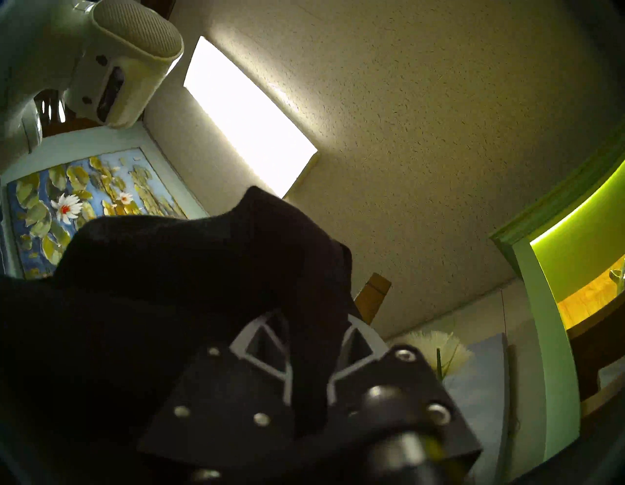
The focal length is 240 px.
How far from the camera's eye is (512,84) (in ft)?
2.495

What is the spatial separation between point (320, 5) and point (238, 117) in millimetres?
828

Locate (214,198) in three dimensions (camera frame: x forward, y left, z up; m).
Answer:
(1.959, 0.786, 0.351)

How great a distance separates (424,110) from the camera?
3.241 ft

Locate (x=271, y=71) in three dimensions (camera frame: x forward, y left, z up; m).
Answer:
(1.303, 0.219, 0.996)

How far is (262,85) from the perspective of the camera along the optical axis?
4.472 ft

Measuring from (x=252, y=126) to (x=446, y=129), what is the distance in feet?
3.725

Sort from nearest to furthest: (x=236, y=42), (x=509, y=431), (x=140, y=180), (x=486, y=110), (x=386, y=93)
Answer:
1. (x=509, y=431)
2. (x=486, y=110)
3. (x=386, y=93)
4. (x=236, y=42)
5. (x=140, y=180)

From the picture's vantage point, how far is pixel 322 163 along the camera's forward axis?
1338 millimetres

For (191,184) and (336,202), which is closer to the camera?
(336,202)

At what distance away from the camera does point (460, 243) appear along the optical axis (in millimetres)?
1089

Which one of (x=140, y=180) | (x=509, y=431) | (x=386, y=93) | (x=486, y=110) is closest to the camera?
(x=509, y=431)

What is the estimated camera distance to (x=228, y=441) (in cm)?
4.6

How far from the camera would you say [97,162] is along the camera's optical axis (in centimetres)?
167.8

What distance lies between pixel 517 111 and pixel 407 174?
1.793ft

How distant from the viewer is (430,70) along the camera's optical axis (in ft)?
2.990

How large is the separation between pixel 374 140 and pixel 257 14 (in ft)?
3.529

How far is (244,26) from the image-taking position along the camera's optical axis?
1.274 metres

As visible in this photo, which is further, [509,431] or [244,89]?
[244,89]

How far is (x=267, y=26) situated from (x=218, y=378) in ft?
5.713

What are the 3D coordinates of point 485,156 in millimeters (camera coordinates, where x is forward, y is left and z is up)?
(920, -764, 364)

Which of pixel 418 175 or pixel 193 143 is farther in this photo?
pixel 193 143

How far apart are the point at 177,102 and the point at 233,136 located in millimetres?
779
